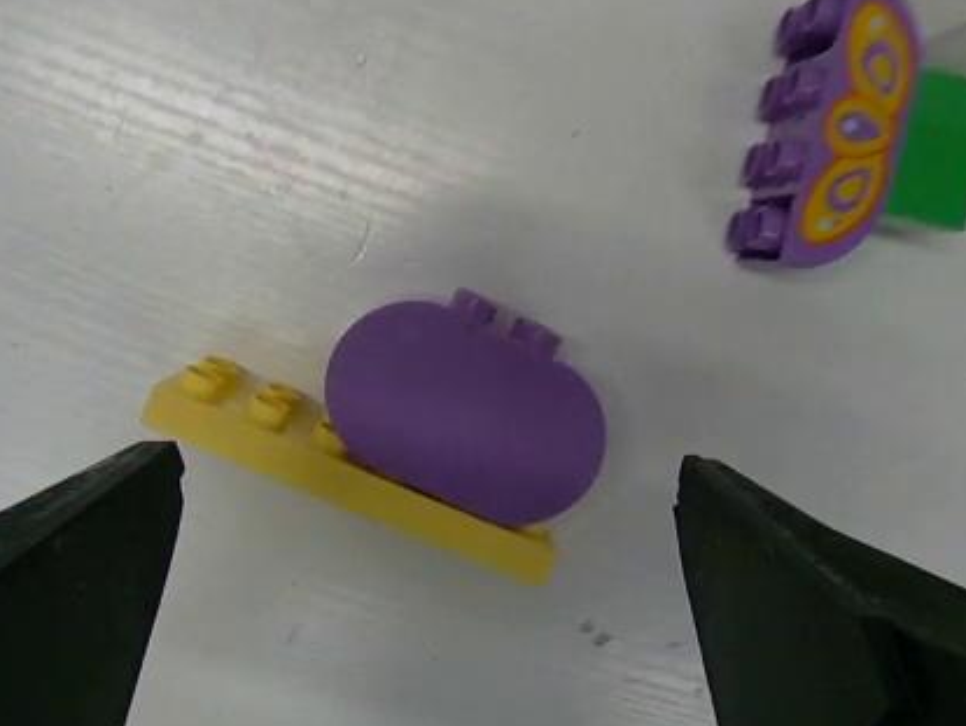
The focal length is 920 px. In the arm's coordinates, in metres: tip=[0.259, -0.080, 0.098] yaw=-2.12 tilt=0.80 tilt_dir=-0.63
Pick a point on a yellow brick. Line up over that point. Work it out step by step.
Yellow brick: pixel (269, 430)
Going straight down, the gripper lands at: (414, 429)
Gap right in the picture ≈ -0.031 m
Gap up in the picture ≈ -0.001 m
Picture right, in the arm's axes = (cos(yaw), sin(yaw)) = (cos(-2.12), sin(-2.12)) = (-0.522, -0.853)
Picture up, in the arm's axes = (-sin(yaw), cos(yaw)) = (0.853, -0.522)
Move = gap right · picture right + gap up · picture up = -0.031 · (-0.522, -0.853) + (-0.001) · (0.853, -0.522) = (0.015, 0.027) m
New position = tip + move = (0.259, -0.080) + (0.015, 0.027) = (0.274, -0.053) m
Distance to move = √(0.015² + 0.027²) = 0.031 m
Lined up already (within 0.02 m)? 0.031 ≥ 0.02, so no
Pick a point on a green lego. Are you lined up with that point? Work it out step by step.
Green lego: pixel (955, 115)
Going straight down, the gripper lands at: (414, 429)
Gap right in the picture ≈ 0.114 m
Gap up in the picture ≈ 0.066 m
Picture right, in the arm's axes = (cos(yaw), sin(yaw)) = (cos(-2.12), sin(-2.12)) = (-0.522, -0.853)
Picture up, in the arm's axes = (-sin(yaw), cos(yaw)) = (0.853, -0.522)
Move = gap right · picture right + gap up · picture up = 0.114 · (-0.522, -0.853) + 0.066 · (0.853, -0.522) = (-0.003, -0.132) m
New position = tip + move = (0.259, -0.080) + (-0.003, -0.132) = (0.256, -0.212) m
Distance to move = √((-0.003)² + (-0.132)²) = 0.132 m
Lined up (within 0.02 m)? 0.132 ≥ 0.02, so no
